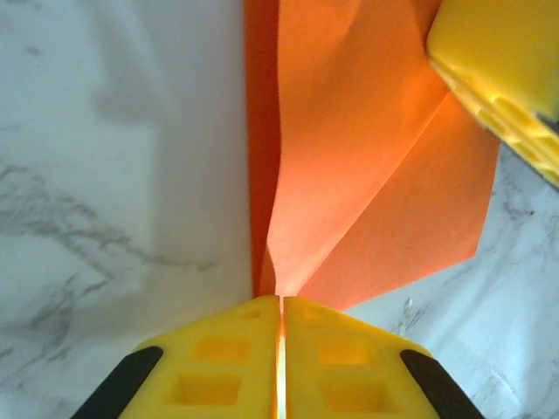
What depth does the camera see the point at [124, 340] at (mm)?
The camera is separated from the point at [124, 340] by 74 millimeters.

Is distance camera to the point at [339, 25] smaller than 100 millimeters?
Yes.

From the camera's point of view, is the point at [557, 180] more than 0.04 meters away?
Yes.

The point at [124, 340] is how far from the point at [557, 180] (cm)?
The straight-line distance between the point at [557, 180] and the point at [124, 340] is 12.3 centimeters.

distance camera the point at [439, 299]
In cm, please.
The estimated depth of the point at [439, 299] from the camera is 13.6 centimeters.

